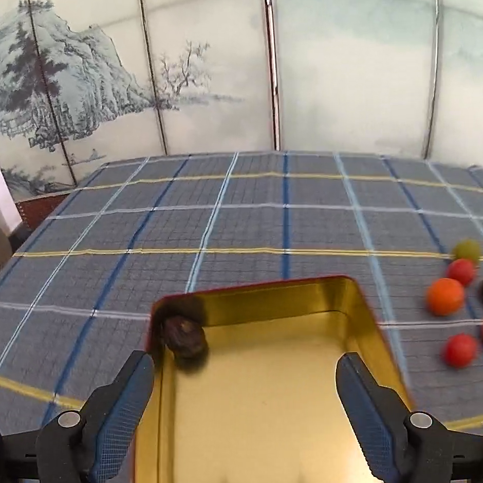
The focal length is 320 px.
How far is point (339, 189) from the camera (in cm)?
48.8
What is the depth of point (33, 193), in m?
1.364
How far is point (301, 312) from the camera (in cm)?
29.5
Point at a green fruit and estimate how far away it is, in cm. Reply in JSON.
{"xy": [468, 249], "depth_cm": 30.8}
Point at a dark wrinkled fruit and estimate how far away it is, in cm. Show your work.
Location: (183, 335)
Edges: (162, 337), (205, 337)
Size in the image = 205 - 162 = 43 px
True size ~ 3.7 cm
Distance = focal length * true size / size in the image = 320 * 3.7 / 43 = 27.5 cm
